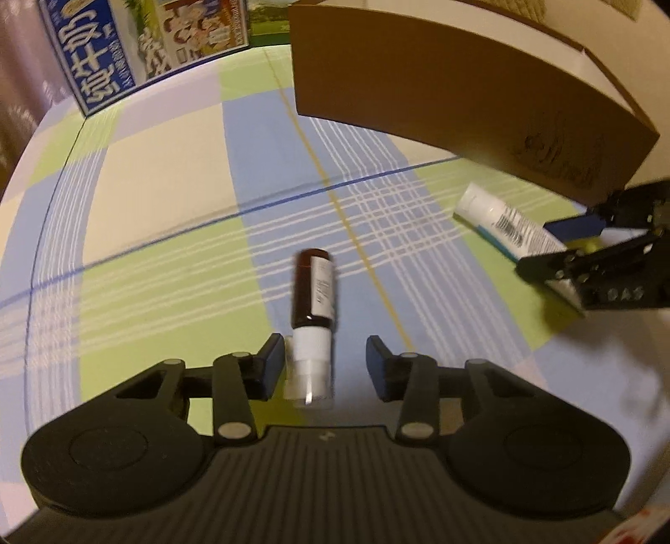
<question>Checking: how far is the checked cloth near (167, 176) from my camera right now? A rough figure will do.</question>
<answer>0.25m or so.</answer>
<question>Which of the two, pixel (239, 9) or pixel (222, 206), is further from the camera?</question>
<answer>Pixel (239, 9) is the farther one.</answer>
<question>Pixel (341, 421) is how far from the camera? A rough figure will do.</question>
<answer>The camera is 0.15m from pixel (341, 421).</answer>
